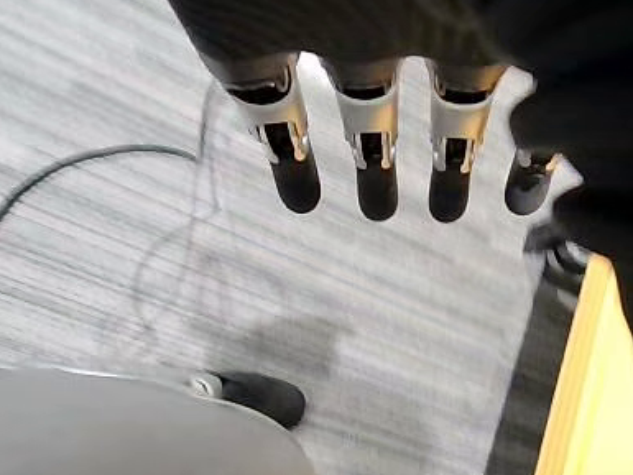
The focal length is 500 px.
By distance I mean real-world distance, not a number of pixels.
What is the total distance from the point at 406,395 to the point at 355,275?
0.173m

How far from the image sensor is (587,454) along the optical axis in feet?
1.484

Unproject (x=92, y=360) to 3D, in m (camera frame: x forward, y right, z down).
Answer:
(0.562, -0.230, 0.132)

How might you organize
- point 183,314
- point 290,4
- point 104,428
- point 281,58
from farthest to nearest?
point 183,314 > point 104,428 > point 281,58 > point 290,4

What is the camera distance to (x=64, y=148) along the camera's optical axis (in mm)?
616

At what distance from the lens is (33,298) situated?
568 millimetres

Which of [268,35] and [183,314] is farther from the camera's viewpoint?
[183,314]

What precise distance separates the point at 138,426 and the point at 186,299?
42.7 centimetres

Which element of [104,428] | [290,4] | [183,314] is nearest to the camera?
[290,4]

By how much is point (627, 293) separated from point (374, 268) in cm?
61.2

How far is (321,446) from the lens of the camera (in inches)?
23.20

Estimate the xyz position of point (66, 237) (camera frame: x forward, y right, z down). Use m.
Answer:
(0.590, -0.260, 0.004)

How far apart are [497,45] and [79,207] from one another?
60.2 centimetres

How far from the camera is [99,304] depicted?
1.901 ft

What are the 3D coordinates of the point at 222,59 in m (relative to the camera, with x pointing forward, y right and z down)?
(0.110, -0.018, -0.035)

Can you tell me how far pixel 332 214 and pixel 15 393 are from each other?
0.518 metres

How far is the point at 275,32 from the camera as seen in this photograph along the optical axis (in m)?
0.097

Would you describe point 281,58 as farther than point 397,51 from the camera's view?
Yes

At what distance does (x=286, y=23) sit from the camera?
0.094 meters

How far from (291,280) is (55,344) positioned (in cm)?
25.3

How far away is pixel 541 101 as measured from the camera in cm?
5.9

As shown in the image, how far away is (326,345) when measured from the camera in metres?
0.623

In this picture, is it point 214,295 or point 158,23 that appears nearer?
point 214,295
